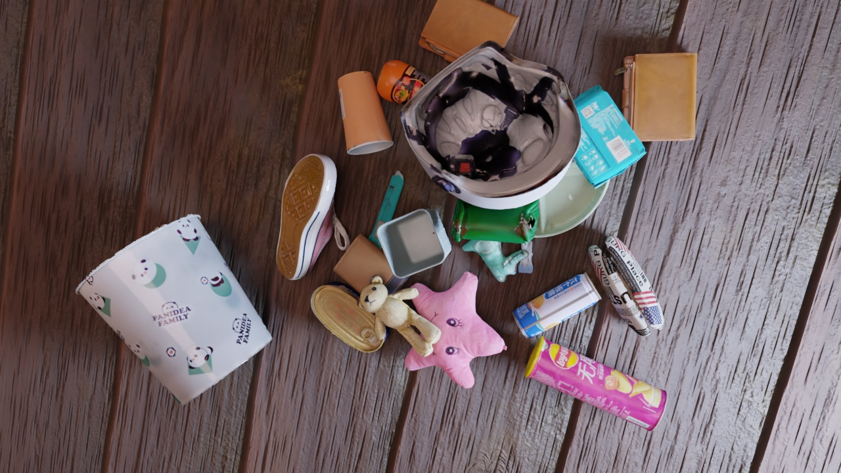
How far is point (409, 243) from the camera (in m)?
0.93
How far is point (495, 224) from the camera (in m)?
0.88
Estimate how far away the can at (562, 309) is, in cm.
96.9
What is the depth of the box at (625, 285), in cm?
93.7
